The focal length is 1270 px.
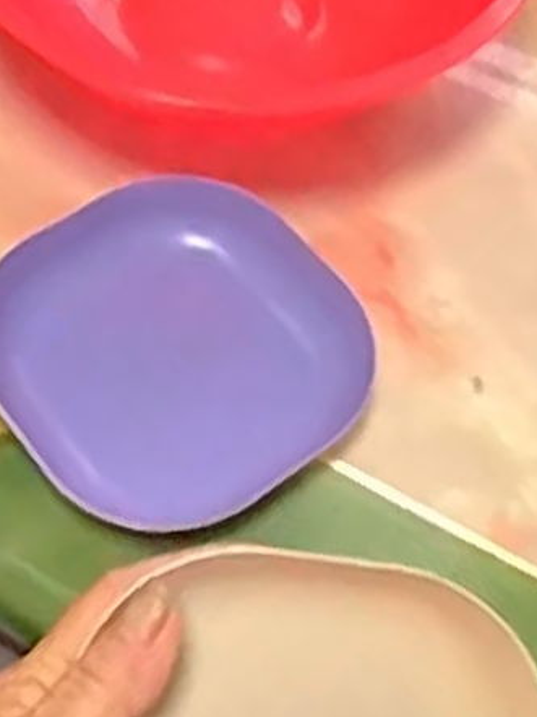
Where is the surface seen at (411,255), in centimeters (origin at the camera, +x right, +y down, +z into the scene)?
(5.7, -4.2, 51.4)

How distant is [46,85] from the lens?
545mm

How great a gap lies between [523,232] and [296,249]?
103 mm

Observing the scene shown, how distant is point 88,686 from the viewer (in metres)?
0.316

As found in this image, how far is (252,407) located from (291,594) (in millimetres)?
115

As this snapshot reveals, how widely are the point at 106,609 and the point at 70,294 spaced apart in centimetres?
15.9

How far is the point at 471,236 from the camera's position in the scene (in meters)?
0.522

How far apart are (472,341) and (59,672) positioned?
0.762ft

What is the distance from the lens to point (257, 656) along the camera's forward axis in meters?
0.353

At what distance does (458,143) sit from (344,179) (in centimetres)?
5.5

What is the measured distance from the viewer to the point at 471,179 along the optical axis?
0.537 meters

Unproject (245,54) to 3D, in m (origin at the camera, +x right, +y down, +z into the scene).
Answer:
(-0.010, -0.141, 0.579)

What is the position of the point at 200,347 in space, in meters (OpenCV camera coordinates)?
(-0.025, -0.004, 0.462)

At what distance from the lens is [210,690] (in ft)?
1.151

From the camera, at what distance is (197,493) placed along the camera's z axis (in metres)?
0.442

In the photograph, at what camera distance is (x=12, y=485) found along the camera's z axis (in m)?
0.439

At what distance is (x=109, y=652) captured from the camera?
32.2cm
